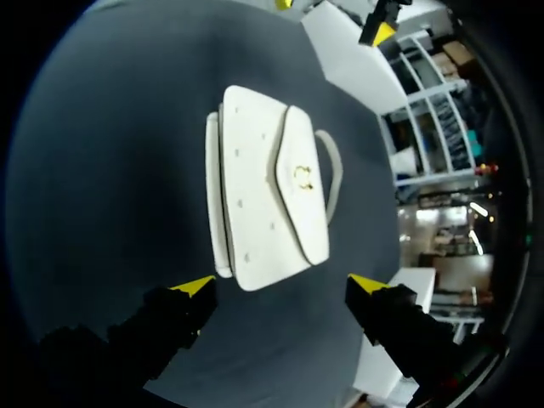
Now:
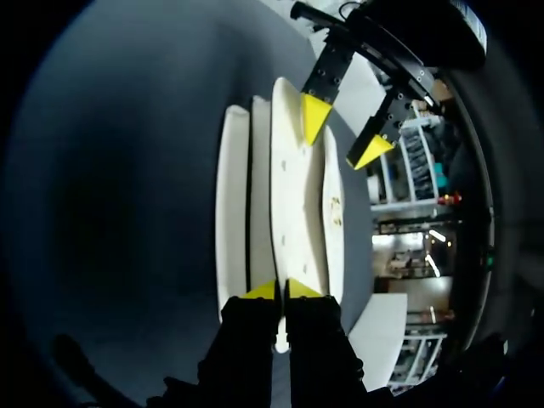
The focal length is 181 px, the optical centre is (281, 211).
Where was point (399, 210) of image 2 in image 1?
[439, 182]
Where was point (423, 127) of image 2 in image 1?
[451, 92]
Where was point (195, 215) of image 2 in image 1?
[194, 194]
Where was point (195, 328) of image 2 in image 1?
[195, 274]
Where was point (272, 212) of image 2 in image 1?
[229, 184]
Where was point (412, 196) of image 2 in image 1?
[449, 167]
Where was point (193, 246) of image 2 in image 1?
[193, 215]
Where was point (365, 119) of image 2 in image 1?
[372, 90]
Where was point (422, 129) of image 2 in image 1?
[450, 95]
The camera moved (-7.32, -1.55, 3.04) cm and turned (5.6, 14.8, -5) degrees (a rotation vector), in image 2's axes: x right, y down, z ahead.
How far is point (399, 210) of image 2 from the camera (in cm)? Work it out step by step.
Same point in image 1: (439, 182)
Lens distortion: too large to triangulate
Depth by eye ≈ 217.2 cm
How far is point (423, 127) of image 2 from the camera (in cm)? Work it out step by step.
Same point in image 1: (451, 92)
Lens distortion: too large to triangulate
Depth by eye ≈ 185.0 cm
